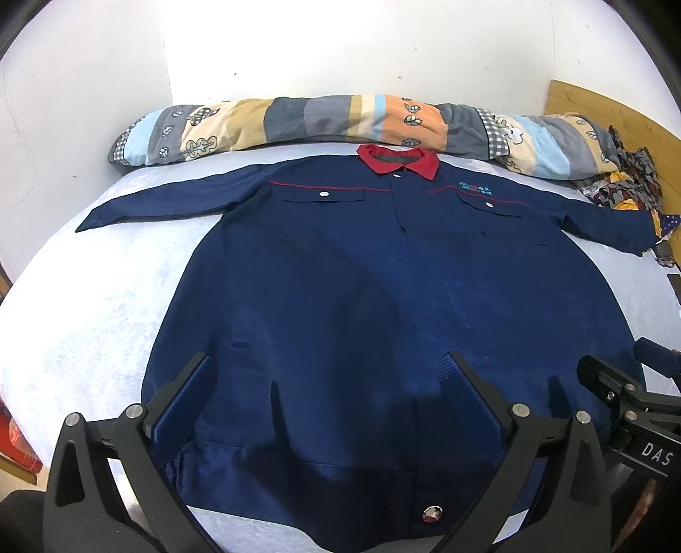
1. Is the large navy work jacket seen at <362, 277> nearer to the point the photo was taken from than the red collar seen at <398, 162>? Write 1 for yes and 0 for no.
1
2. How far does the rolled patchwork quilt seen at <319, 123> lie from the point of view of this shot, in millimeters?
567 millimeters
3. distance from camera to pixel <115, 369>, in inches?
6.9 inches
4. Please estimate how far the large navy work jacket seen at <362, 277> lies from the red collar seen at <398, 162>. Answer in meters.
0.339 meters
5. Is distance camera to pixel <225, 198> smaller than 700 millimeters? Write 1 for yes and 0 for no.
1
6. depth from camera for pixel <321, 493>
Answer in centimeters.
10.9 centimeters
